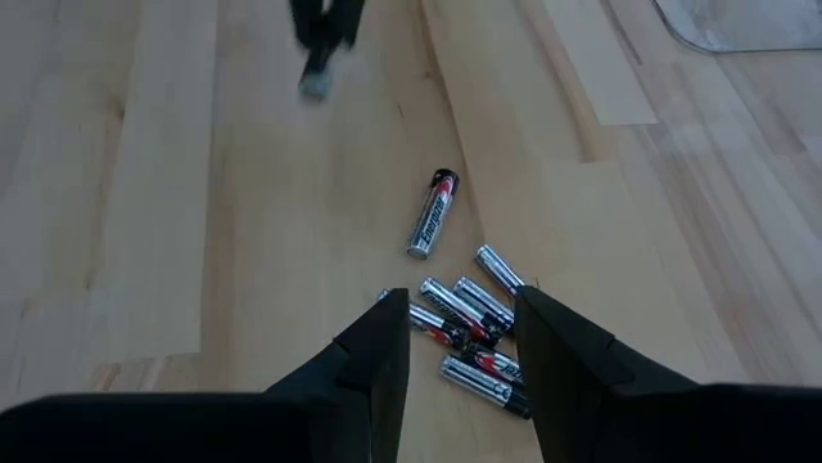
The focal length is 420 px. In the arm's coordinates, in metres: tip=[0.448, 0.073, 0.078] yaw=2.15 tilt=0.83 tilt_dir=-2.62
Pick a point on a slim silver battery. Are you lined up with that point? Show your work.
Slim silver battery: pixel (489, 259)
Where the gripper would land if lowered vertically: (424, 362)
Offset right in the image: about 0.032 m
Offset up in the image: about 0.049 m
Image right, in the arm's axes = (cos(yaw), sin(yaw)) = (cos(2.15), sin(2.15)) = (-0.547, 0.837)
Image up, in the arm's axes = (-sin(yaw), cos(yaw)) = (-0.837, -0.547)
Move = offset right * image right + offset up * image up = 0.032 * (-0.547, 0.837) + 0.049 * (-0.837, -0.547) = (-0.059, 0.000) m
New position = tip + move = (0.448, 0.073) + (-0.059, 0.000) = (0.389, 0.073) m
Length of the move = sqrt((-0.059)^2 + 0.000^2) = 0.059 m
Lined up (within 0.02 m)? 0.059 >= 0.02, so no
